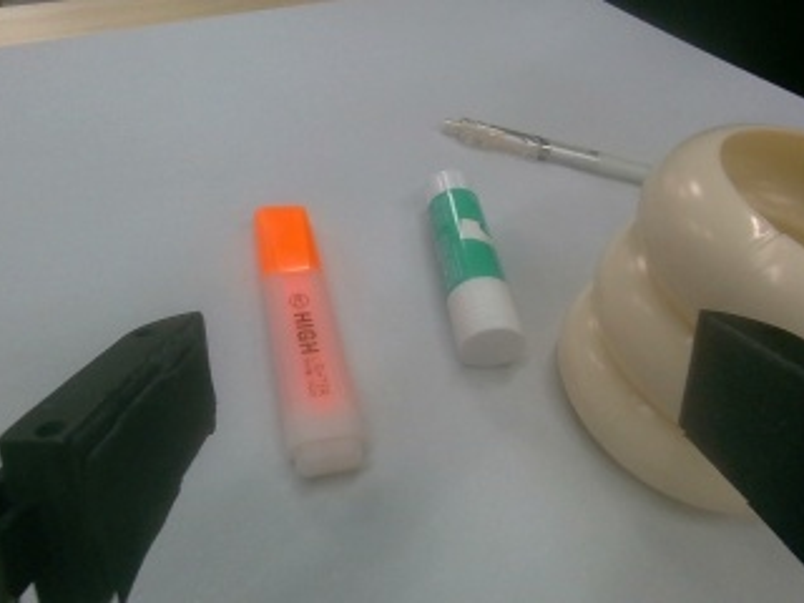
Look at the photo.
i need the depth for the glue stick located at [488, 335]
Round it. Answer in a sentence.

The depth of the glue stick located at [488, 335] is 20 centimetres.

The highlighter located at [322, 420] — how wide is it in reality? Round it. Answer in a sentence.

From the image, the width of the highlighter located at [322, 420] is estimated at 2 centimetres.

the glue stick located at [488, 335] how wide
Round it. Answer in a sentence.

The breadth of the glue stick located at [488, 335] is about 2 centimetres.

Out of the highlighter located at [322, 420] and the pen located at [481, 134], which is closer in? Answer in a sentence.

Between the highlighter located at [322, 420] and the pen located at [481, 134], the one closer to the camera is the highlighter.

